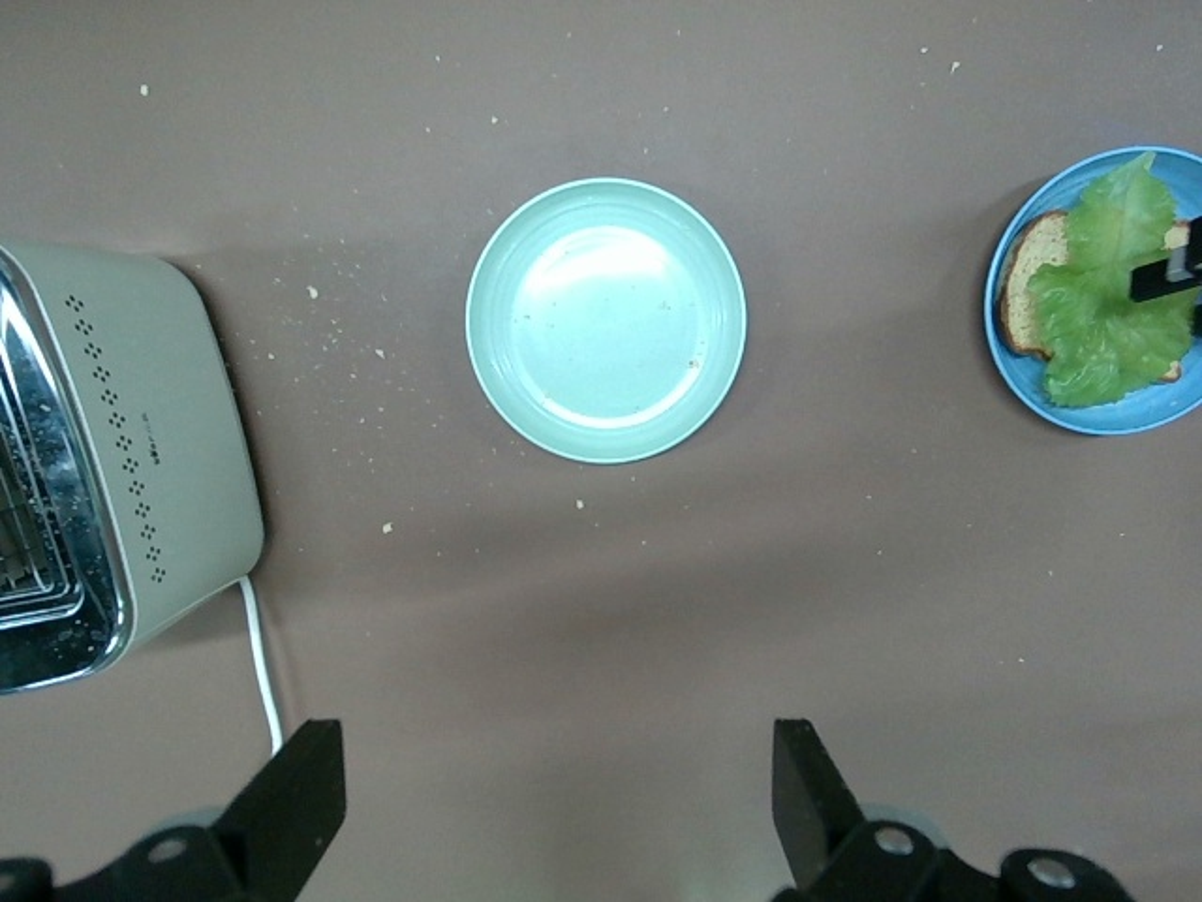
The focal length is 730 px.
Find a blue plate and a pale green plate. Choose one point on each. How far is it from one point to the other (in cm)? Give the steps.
Blue plate: pixel (1001, 301), depth ≈ 51.3 cm
Pale green plate: pixel (607, 320), depth ≈ 53.2 cm
Difference across the image ≈ 28.0 cm
Depth difference = 53.2 - 51.3 = 1.9 cm
Distance = √(difference across the image² + depth difference²) = √(28.0² + 1.9²) = 28.1 cm
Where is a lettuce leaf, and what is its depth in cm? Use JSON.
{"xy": [1109, 282], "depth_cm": 49.2}
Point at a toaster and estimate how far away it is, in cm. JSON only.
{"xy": [132, 470], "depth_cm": 40.9}
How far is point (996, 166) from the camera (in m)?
0.516
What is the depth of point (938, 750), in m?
0.595
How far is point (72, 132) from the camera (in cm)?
51.5
